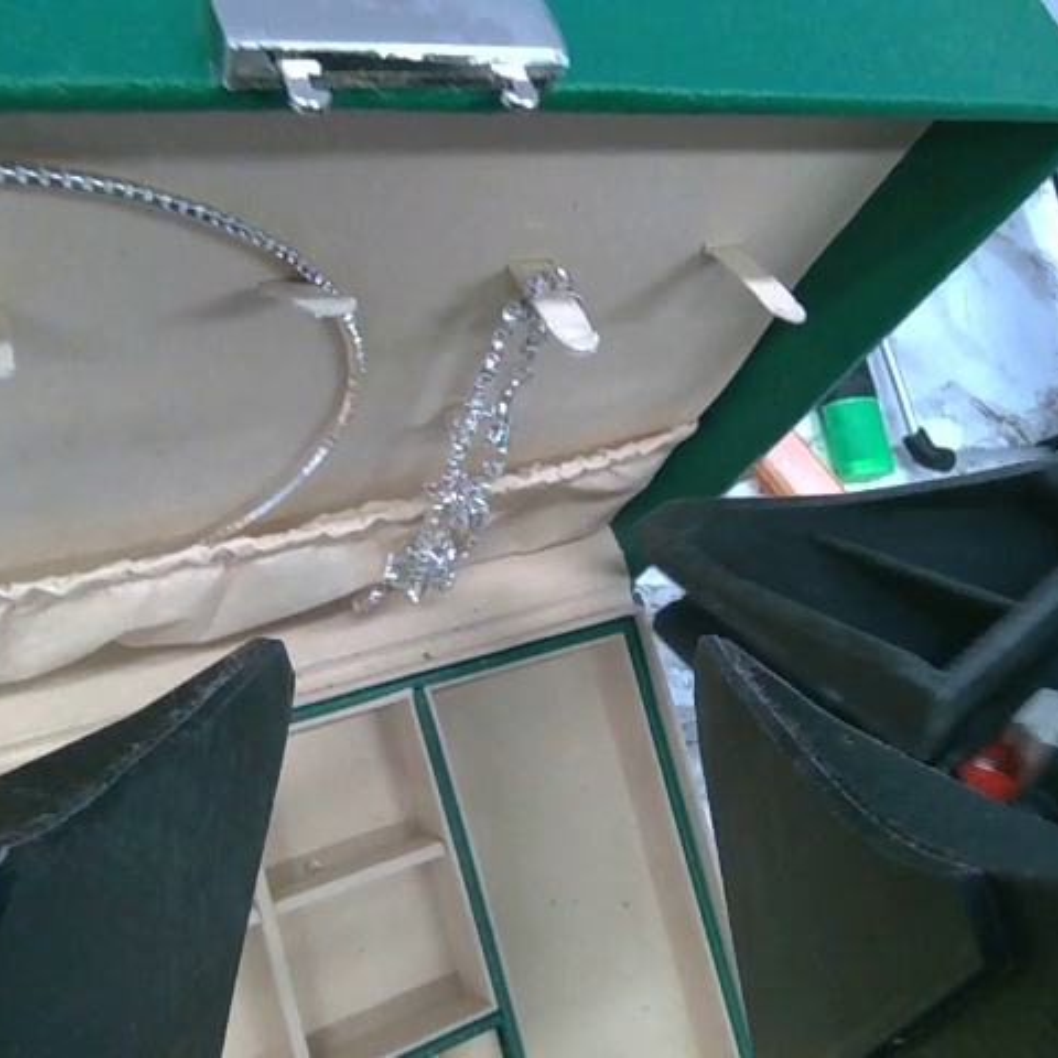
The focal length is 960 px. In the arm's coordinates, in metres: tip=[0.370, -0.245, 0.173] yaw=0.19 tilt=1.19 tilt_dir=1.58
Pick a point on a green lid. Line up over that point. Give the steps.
Green lid: pixel (860, 430)
Spot straight below the gripper: (339, 717)
Error right in the image ≈ 0.218 m
Error up in the image ≈ 0.127 m
Image right, in the arm's axes = (cos(yaw), sin(yaw)) = (cos(0.19), sin(0.19)) = (0.982, 0.189)
Image up, in the arm's axes = (-sin(yaw), cos(yaw)) = (-0.189, 0.982)
Move = error right × image right + error up × image up = 0.218 × (0.982, 0.189) + 0.127 × (-0.189, 0.982) = (0.190, 0.166) m
Goal = tip + move = (0.370, -0.245) + (0.190, 0.166) = (0.560, -0.079) m
Distance to move = √(0.190² + 0.166²) = 0.252 m
Lined up before moving (within 0.02 m)? 0.252 ≥ 0.02, so no
